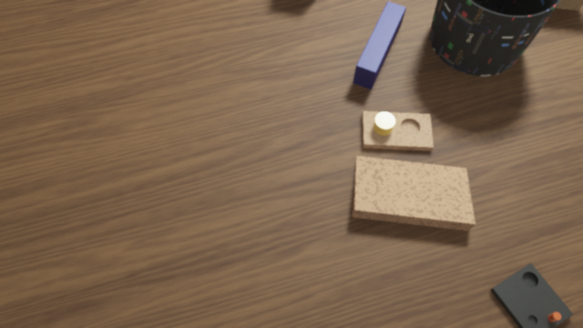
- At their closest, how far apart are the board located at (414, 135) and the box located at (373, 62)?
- 0.041 metres
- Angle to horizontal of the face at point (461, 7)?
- 89 deg
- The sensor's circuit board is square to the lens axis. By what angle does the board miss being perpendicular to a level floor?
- 62 deg
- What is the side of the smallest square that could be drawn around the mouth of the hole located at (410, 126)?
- 0.026 metres
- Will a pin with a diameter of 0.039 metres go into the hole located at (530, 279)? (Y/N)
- N
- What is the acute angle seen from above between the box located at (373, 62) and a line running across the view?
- 66 deg
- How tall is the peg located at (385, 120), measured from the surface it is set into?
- 0.017 metres
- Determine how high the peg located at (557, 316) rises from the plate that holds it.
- 0.013 metres
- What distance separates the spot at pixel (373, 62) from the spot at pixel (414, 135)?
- 0.112 metres
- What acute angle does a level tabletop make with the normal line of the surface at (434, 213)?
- 75 deg
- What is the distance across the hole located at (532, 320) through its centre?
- 0.010 metres
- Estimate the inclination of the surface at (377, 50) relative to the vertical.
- 90 deg
